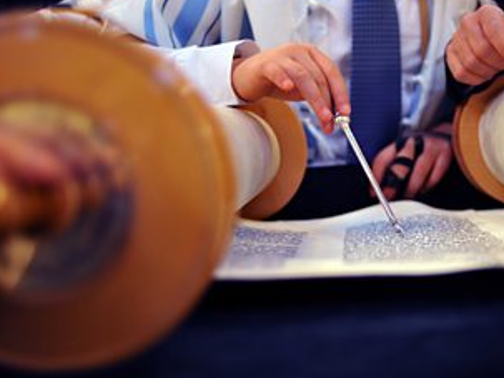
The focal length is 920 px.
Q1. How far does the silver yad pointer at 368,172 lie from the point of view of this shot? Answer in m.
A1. 1.081 meters from the camera.

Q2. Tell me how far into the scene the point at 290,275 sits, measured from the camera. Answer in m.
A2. Roughly 0.784 meters from the viewpoint.

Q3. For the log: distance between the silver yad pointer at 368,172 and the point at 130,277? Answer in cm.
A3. 45.5 centimeters

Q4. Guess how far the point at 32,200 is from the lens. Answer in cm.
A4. 64.4 centimeters from the camera.

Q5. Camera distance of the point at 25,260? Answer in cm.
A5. Depth: 67.5 centimeters.

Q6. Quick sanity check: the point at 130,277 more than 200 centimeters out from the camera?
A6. no

